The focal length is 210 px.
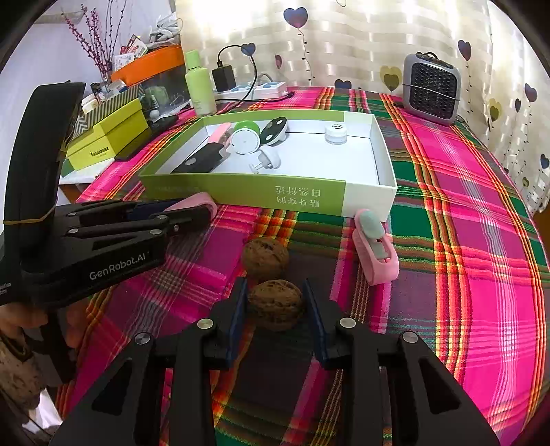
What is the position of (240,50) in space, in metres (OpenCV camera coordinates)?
(-0.097, -0.531, 0.450)

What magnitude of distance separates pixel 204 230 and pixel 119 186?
0.685ft

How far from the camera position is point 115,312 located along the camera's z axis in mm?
129

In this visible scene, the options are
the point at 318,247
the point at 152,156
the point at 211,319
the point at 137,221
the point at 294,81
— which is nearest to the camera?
the point at 211,319

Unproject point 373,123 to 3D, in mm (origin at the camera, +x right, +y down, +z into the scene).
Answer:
(116, -125, 203)

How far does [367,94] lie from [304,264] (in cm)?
46.6

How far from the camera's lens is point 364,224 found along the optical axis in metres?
0.12

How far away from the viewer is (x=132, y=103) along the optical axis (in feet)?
1.21

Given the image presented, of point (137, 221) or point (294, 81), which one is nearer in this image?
point (137, 221)

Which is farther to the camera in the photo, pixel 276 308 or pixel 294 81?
pixel 294 81

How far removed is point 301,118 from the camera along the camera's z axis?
0.24 m

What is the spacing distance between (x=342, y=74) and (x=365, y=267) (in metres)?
0.53

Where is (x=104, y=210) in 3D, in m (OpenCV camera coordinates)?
(-0.130, -0.016, 0.125)

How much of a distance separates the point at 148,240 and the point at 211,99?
0.39m

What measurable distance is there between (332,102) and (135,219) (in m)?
0.39

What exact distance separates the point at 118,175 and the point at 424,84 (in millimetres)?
564

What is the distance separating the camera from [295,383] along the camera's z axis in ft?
0.30

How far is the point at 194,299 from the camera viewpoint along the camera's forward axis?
0.433ft

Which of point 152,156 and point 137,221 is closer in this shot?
point 137,221

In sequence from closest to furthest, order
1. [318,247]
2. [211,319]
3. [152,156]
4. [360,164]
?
1. [211,319]
2. [318,247]
3. [360,164]
4. [152,156]

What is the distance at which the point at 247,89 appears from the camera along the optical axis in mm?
406

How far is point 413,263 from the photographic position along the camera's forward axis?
124 millimetres

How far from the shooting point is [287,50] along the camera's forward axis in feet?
1.34
